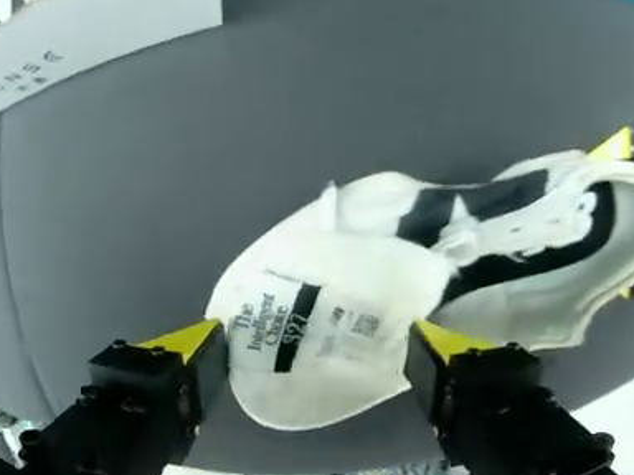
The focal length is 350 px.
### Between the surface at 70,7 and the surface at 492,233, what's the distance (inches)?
About 10.5 in

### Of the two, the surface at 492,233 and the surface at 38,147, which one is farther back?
The surface at 38,147

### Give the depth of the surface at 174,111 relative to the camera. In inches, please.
About 8.7 in

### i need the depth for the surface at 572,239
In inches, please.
About 7.0 in

